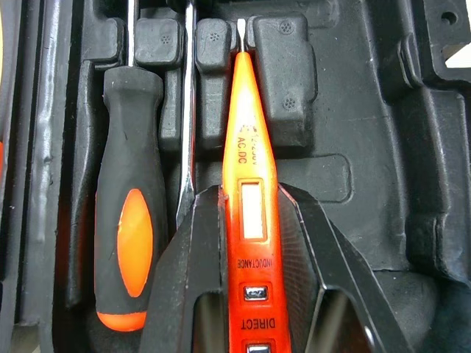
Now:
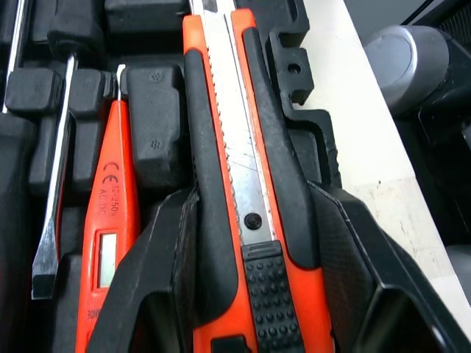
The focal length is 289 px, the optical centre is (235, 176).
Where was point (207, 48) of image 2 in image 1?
out of view
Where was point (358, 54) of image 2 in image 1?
out of view
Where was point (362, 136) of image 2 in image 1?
out of view
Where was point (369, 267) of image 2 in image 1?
on the gripper
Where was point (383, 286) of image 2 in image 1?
on the gripper
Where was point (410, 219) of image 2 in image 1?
out of view
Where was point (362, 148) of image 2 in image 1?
out of view
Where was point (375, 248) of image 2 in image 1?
on the gripper
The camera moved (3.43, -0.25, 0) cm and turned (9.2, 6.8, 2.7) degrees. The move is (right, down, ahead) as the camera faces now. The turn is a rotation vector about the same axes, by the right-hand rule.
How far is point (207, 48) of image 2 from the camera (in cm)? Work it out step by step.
Same point in image 1: out of view, so can't triangulate
Estimated depth ≈ 10.9 cm
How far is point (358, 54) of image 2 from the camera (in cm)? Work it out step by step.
Same point in image 1: out of view, so can't triangulate
Estimated depth ≈ 16.6 cm
